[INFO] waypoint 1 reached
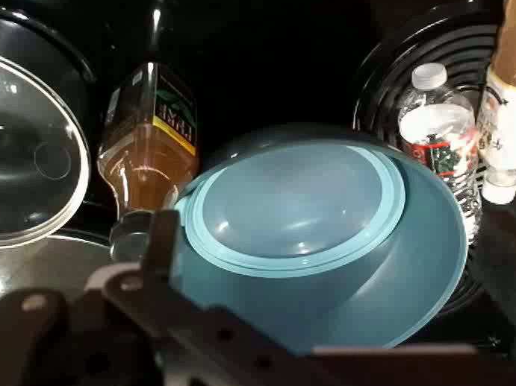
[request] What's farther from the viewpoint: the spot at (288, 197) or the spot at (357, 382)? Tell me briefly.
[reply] Probably the spot at (288, 197).
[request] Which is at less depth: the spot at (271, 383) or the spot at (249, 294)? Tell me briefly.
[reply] Closer: the spot at (271, 383)
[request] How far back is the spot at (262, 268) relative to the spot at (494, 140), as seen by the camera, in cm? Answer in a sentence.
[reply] Depth difference is 8.5 cm.
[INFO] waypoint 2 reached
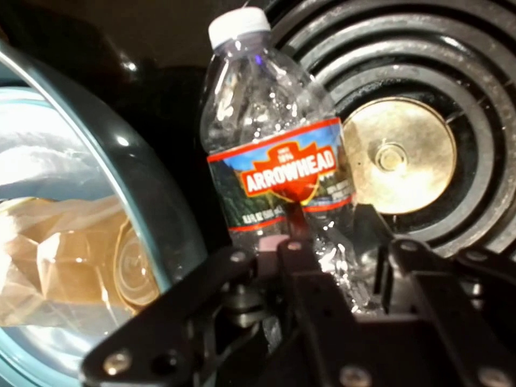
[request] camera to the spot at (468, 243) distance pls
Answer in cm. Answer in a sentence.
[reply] That's 21.1 cm.
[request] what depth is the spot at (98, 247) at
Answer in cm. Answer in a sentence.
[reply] That's 17.7 cm.
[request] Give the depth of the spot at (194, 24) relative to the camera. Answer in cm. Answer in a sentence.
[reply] It's roughly 24.6 cm from the lens.
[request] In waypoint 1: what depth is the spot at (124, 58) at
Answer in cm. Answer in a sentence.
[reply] It's about 49.1 cm away.
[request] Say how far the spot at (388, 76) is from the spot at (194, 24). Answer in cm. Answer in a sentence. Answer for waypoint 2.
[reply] I'd say 12.3 cm.
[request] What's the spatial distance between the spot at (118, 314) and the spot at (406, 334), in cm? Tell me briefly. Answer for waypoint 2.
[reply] About 13.6 cm.
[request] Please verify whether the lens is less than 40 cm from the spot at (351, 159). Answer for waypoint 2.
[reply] yes
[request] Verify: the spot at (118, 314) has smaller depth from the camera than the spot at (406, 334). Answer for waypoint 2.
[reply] no
